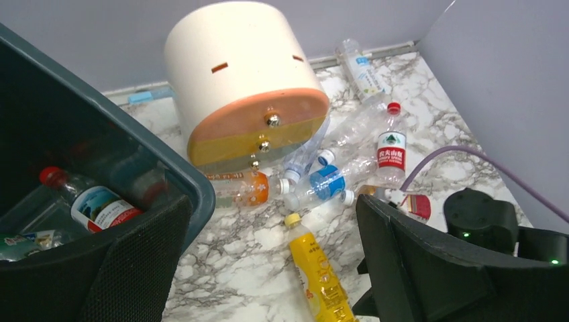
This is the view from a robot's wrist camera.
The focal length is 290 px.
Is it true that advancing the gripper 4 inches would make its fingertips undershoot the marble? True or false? False.
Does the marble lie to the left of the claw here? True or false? True.
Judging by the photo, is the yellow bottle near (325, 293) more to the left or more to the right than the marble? right
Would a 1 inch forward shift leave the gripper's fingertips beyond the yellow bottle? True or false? False.
